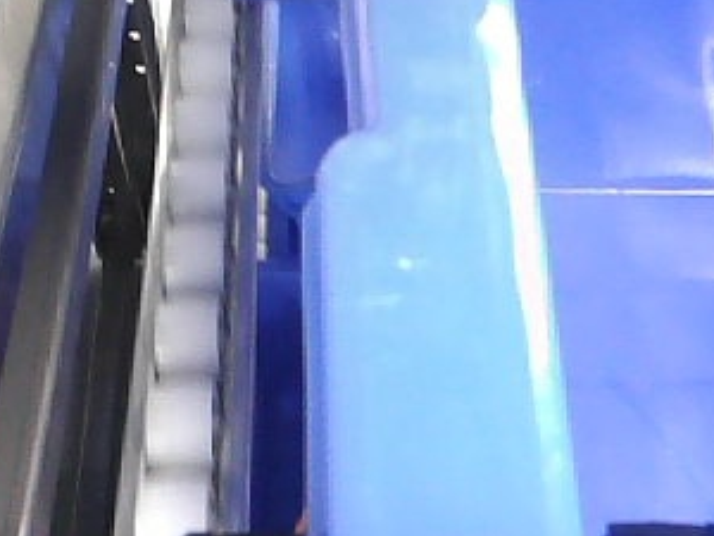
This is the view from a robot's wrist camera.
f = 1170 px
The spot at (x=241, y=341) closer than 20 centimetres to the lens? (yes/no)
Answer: no
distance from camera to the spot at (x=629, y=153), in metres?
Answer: approximately 0.315 metres
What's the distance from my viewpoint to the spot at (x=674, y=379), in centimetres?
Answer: approximately 29.7 centimetres
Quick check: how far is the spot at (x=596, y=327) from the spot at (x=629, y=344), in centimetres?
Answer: approximately 1.0 centimetres
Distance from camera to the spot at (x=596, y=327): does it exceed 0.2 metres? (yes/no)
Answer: yes
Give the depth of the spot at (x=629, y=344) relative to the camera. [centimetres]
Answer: approximately 30.1 centimetres
